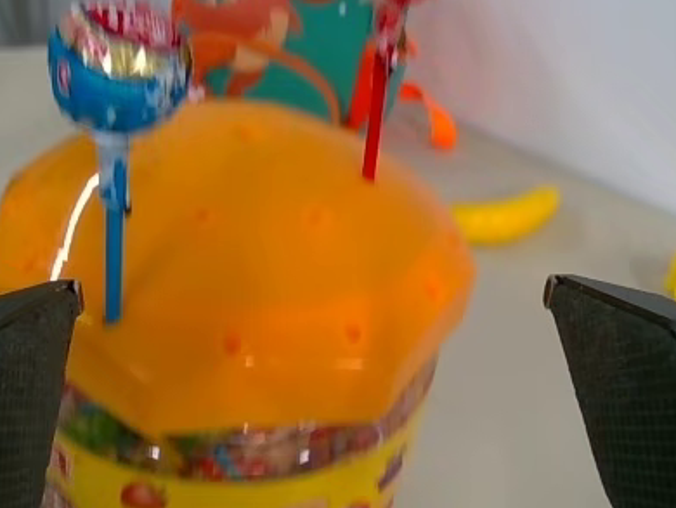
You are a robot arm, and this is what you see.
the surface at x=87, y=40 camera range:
14.1 cm
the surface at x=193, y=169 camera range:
20.3 cm
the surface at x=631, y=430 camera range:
8.3 cm
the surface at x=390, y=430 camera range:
22.4 cm
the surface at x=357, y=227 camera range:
20.4 cm
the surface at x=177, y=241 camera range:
18.2 cm
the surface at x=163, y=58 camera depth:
14.5 cm
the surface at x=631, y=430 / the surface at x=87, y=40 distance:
12.5 cm
